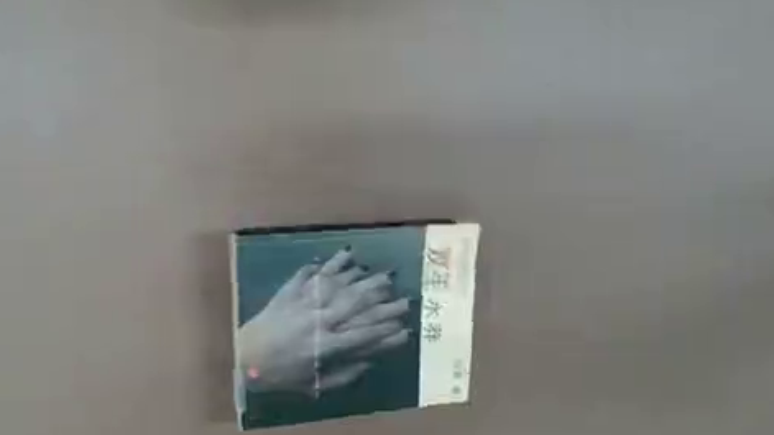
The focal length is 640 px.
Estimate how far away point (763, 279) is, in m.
0.637
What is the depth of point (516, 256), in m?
0.572
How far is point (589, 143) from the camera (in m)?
0.556
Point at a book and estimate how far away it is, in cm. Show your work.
Pixel: (352, 312)
Edges: (353, 225), (361, 412)
Apparent size = sqrt((361 - 353)**2 + (412 - 225)**2) = 187 px
True size ~ 16.2 cm
Distance from the camera = focal length * true size / apparent size = 640 * 16.2 / 187 = 55.4 cm
